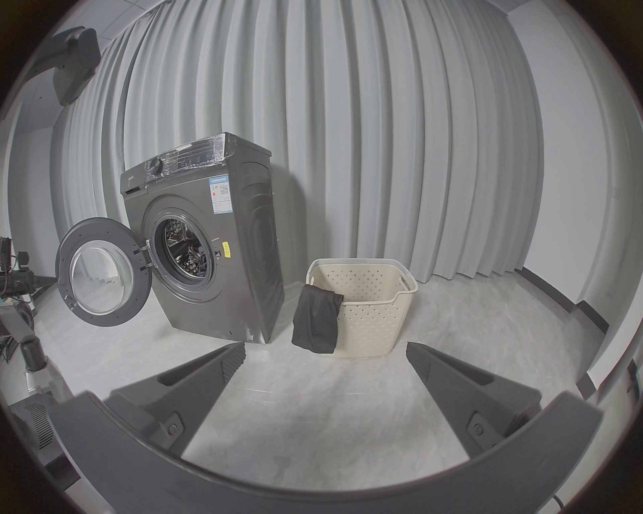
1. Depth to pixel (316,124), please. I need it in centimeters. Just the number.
80.7
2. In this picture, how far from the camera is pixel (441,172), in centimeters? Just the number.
85.3
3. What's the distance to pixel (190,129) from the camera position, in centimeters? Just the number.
77.7
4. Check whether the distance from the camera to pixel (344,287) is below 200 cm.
yep
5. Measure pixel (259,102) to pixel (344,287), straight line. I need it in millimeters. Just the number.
1085
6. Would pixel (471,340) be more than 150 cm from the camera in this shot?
nope
